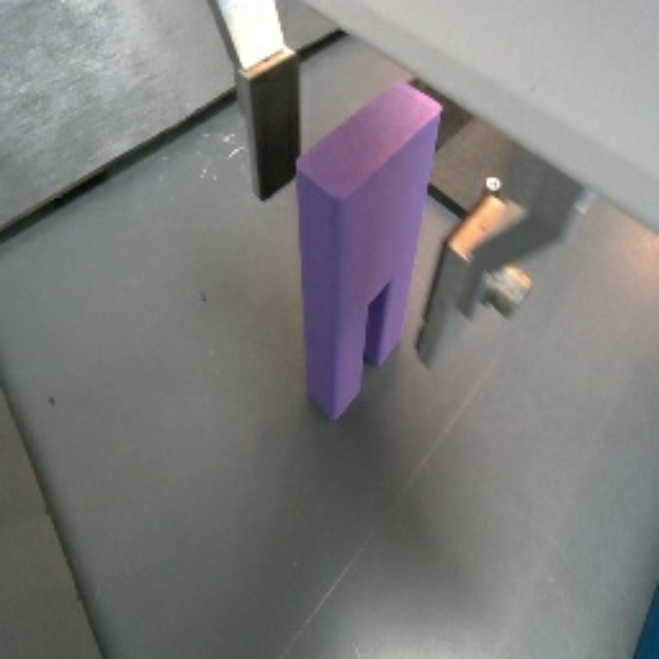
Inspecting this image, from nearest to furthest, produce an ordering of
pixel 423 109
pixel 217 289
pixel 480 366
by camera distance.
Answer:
pixel 423 109 < pixel 480 366 < pixel 217 289

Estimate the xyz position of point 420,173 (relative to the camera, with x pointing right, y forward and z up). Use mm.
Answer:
(36, 144, 43)

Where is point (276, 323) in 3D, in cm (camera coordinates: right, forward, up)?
(-2.5, 22.1, 0.4)

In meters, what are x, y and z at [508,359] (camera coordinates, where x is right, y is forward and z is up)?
(0.097, 0.209, -0.011)

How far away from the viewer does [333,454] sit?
18.5 centimetres

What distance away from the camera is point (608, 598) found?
0.514 feet

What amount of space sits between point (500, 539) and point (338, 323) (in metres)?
0.098

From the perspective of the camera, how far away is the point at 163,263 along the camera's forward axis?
242mm

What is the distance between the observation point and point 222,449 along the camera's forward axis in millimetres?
187

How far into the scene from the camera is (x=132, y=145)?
0.281 m

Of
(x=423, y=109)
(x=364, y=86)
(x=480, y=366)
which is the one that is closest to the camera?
(x=423, y=109)

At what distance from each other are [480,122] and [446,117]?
3.1cm

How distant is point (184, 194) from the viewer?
272mm

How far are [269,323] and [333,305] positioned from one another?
0.084 meters

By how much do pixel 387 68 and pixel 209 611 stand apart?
33.6 cm

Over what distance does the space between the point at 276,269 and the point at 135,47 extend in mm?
168

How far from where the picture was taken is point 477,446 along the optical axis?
0.187 meters

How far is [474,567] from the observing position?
6.40 inches

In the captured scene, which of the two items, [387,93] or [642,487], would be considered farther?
[642,487]

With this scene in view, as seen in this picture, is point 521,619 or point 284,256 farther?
point 284,256

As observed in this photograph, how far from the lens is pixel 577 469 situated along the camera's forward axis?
181 mm

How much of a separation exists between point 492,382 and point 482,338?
2.1 centimetres

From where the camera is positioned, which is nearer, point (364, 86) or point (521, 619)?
point (521, 619)
